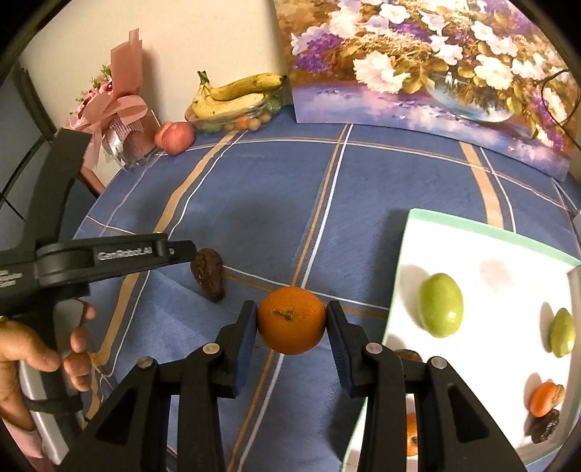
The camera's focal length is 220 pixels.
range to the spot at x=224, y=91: 0.358 m
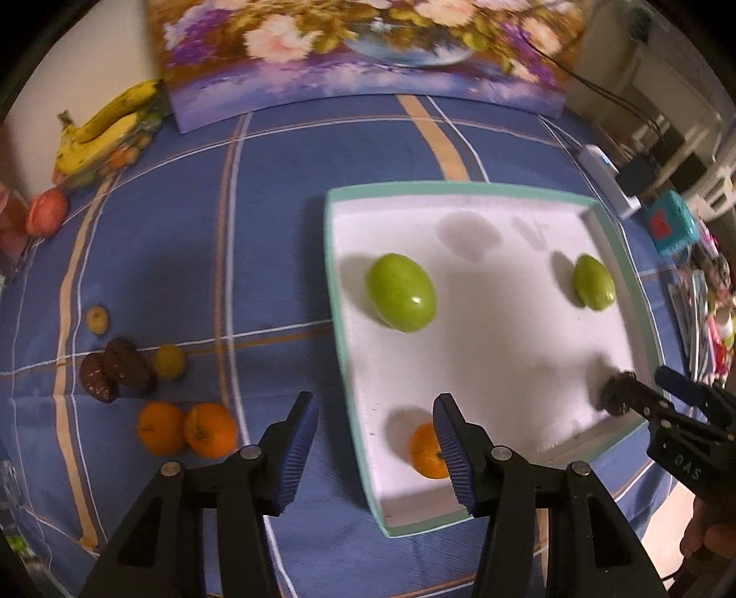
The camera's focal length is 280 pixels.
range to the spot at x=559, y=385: 0.187 m
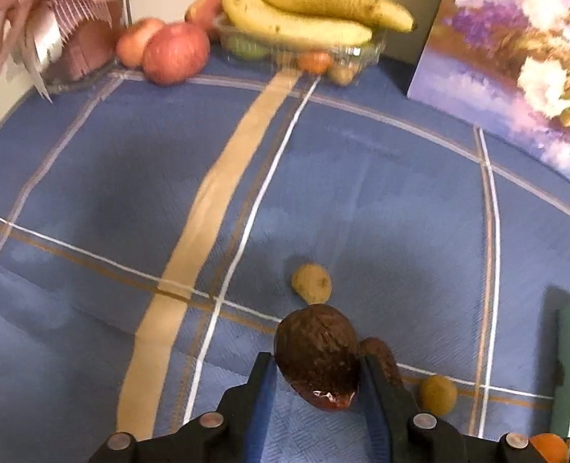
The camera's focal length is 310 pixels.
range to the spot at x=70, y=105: 0.303 m
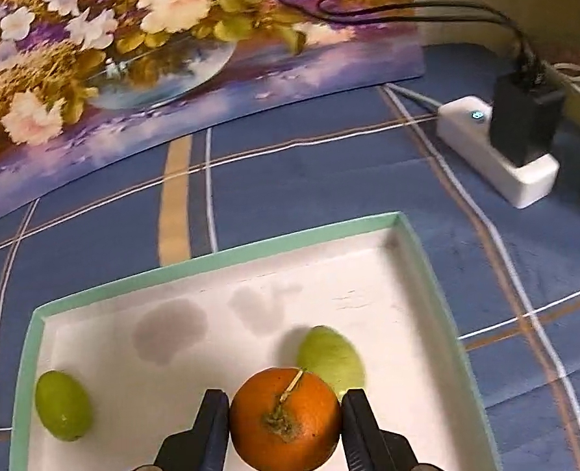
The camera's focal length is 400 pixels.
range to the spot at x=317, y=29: 0.383 m
